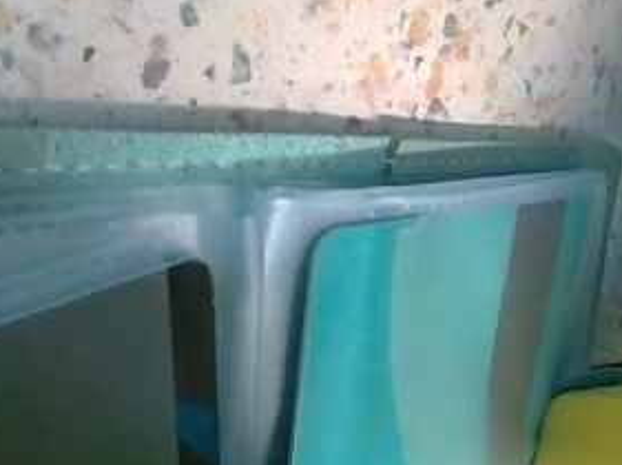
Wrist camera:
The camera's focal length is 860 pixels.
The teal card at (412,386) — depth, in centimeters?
10.7 centimeters

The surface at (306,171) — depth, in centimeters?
9.2 centimeters

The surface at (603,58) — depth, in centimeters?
13.3 centimeters

